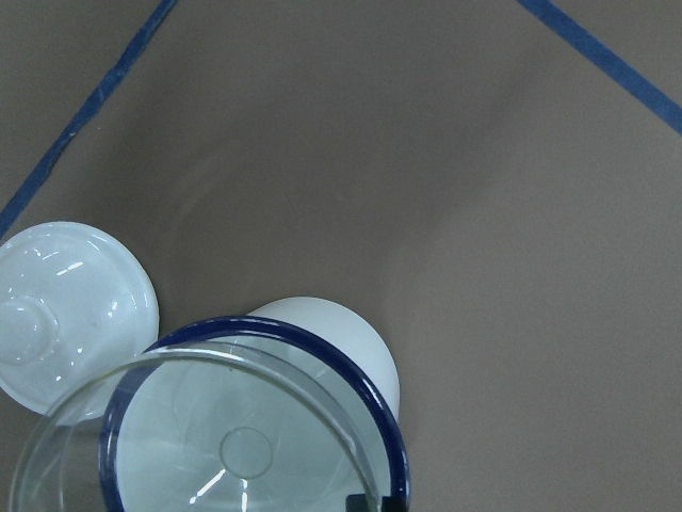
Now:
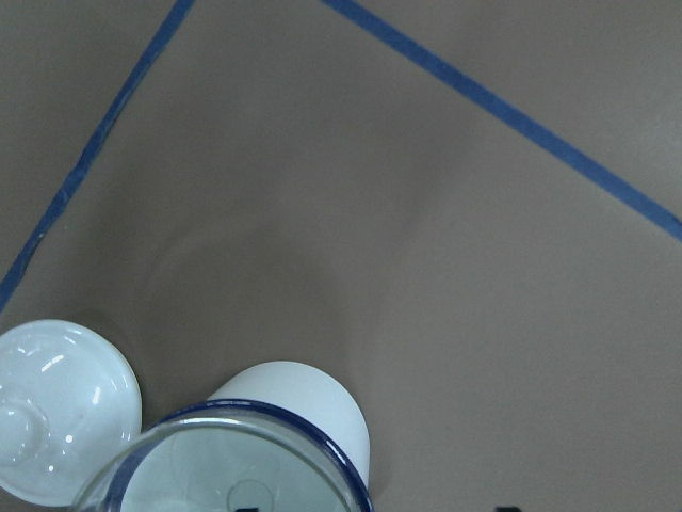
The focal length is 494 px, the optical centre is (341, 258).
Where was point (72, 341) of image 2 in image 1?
[95, 247]
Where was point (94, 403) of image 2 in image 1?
[109, 314]
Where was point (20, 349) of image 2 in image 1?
[36, 250]
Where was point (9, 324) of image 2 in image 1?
[28, 224]
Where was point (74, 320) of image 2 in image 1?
[99, 226]
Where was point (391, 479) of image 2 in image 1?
[416, 437]
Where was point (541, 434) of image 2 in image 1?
[587, 409]
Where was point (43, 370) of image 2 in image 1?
[59, 274]
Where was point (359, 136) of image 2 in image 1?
[429, 60]
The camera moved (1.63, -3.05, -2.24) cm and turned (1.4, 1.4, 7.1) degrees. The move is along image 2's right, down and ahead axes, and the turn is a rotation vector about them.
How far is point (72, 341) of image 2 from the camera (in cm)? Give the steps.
In image 1: (95, 247)
Lens distortion: small
With the camera's turn undone = (95, 247) rotated by (-1.4, -1.4, -7.1) degrees = (81, 291)
Parallax in y = 291 - 341 = -50 px
Pixels from centre = 291 - 258 = 33 px
Depth = (focal length · move down - pixels from centre · move ahead) / parallax = (494 · (-3.05) - 33 · (-2.24)) / (-50) = (-1506.7 - (-73.92)) / (-50) = -1432.78 / (-50) = 28.7 cm
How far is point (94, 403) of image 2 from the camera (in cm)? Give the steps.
In image 1: (109, 314)
Lens distortion: small
With the camera's turn undone = (109, 314) rotated by (-1.4, -1.4, -7.1) degrees = (103, 356)
Parallax in y = 356 - 403 = -47 px
Pixels from centre = 356 - 258 = 98 px
Depth = (focal length · move down - pixels from centre · move ahead) / parallax = (494 · (-3.05) - 98 · (-2.24)) / (-47) = (-1506.7 - (-219.52)) / (-47) = -1287.18 / (-47) = 27.4 cm
